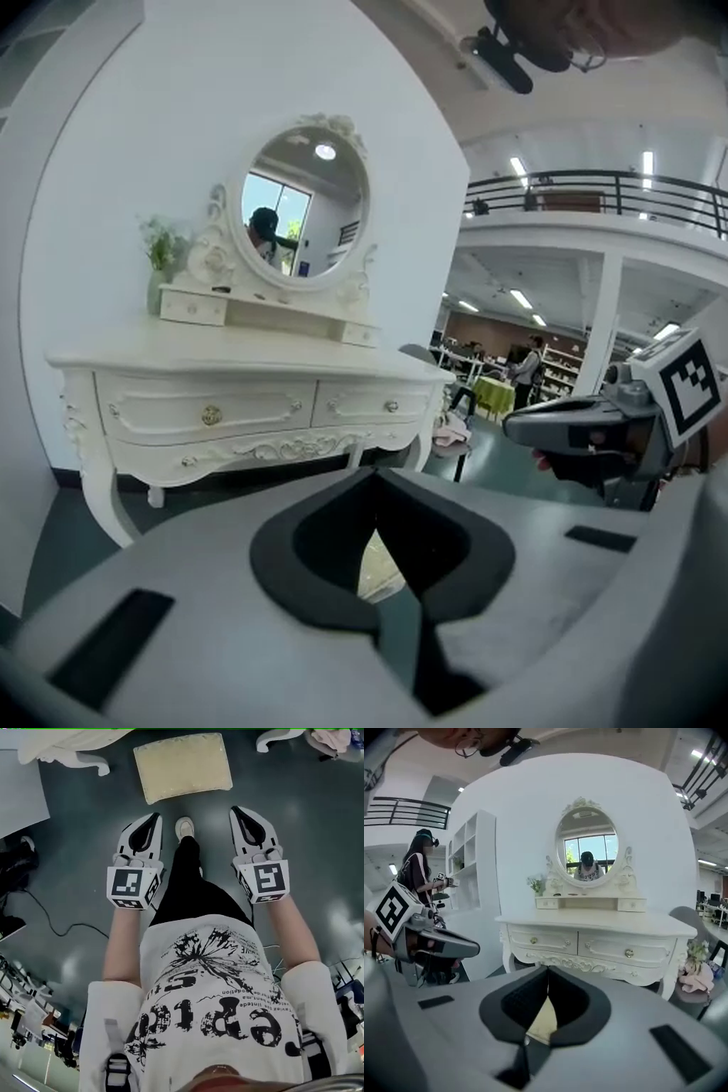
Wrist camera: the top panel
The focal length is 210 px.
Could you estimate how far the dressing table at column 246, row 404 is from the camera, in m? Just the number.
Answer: 0.361
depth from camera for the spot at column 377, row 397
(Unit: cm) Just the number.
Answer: 53.5
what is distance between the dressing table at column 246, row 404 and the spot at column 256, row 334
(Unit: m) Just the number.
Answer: 0.249
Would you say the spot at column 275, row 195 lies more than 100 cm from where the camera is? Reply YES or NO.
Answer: NO
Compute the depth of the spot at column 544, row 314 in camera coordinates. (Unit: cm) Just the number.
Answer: 392.8
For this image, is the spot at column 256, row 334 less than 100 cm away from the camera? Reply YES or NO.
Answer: YES
